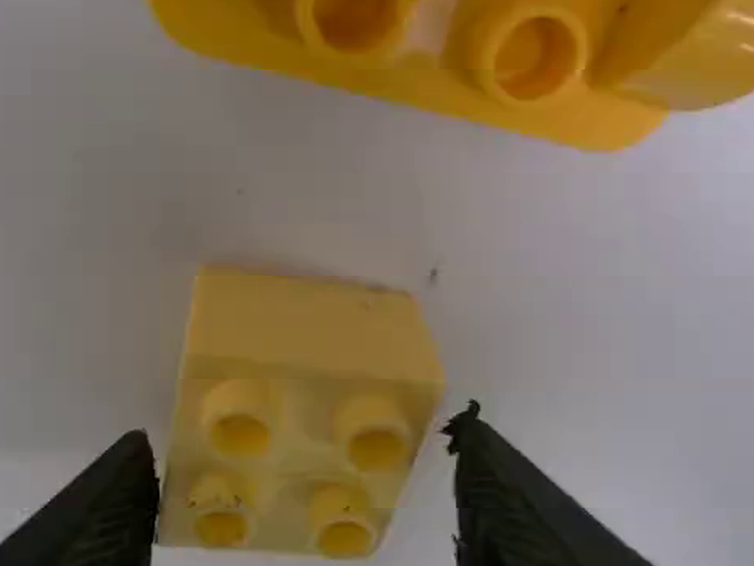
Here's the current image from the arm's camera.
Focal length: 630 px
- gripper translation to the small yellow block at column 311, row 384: 0.001 m right; 0.021 m up; 0.009 m back
